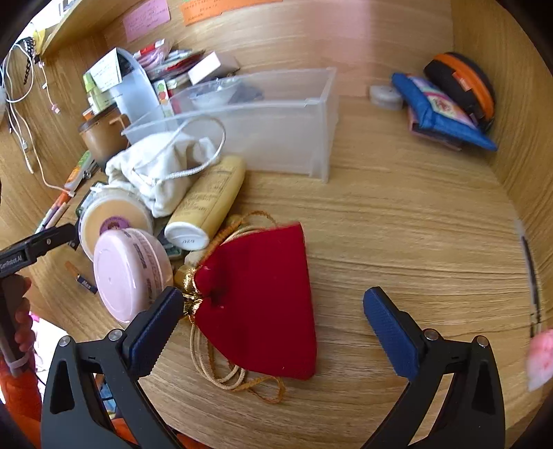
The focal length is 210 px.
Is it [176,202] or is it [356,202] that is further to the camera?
[356,202]

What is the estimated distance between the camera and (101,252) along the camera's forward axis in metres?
0.101

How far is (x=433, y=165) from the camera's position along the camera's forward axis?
0.184m

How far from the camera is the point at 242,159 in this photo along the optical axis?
0.652 feet

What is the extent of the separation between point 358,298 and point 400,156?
0.174 m

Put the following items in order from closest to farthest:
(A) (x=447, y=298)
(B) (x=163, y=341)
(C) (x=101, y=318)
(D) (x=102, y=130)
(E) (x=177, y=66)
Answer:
(B) (x=163, y=341), (A) (x=447, y=298), (C) (x=101, y=318), (D) (x=102, y=130), (E) (x=177, y=66)

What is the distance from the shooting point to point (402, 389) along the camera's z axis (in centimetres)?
7.6

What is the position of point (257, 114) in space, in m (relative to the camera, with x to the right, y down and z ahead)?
(-0.013, -0.092, 0.154)

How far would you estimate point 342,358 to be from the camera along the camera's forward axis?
9.7cm

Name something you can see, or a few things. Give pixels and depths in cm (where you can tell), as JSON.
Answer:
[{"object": "clear plastic bin", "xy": [262, 121]}, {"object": "red velvet pouch", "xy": [262, 304]}, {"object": "pink lid", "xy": [128, 273], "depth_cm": 9.4}, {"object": "yellow tube", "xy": [207, 203], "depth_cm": 15.1}]

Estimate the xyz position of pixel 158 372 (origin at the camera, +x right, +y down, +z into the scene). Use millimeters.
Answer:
(-75, 94, 101)

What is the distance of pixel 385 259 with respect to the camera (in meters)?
0.130

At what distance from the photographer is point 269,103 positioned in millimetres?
143

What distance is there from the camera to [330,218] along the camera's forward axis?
16.0cm

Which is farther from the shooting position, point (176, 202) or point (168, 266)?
point (176, 202)

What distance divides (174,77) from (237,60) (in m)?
0.131

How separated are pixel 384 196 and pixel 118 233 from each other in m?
0.200

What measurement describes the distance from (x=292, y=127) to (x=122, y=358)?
177 millimetres
